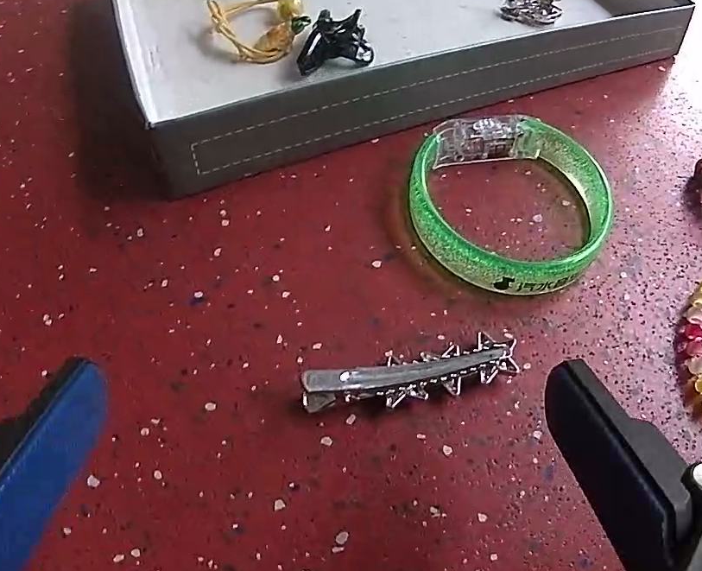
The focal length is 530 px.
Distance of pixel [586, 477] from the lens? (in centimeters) 9.2 centimeters
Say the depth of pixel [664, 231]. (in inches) 7.2 inches
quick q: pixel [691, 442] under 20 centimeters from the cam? yes
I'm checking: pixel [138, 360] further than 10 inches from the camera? no
